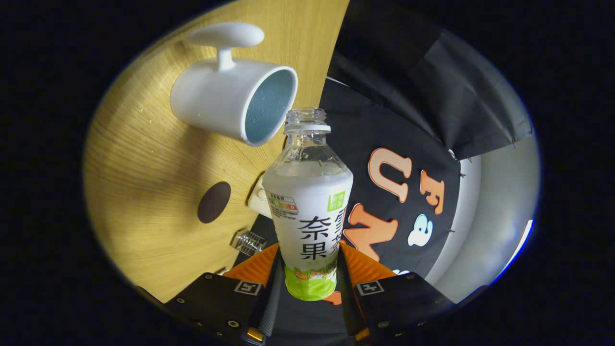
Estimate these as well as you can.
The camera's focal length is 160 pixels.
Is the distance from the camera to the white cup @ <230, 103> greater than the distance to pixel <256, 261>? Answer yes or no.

no

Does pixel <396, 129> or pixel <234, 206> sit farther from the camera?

pixel <396, 129>

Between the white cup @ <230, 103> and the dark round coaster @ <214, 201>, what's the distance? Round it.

~0.25 m

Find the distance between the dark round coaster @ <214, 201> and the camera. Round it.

~0.25 m

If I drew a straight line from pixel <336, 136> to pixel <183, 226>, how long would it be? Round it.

~0.77 m

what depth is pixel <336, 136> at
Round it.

~0.79 m

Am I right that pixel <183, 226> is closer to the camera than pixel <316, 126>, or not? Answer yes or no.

no

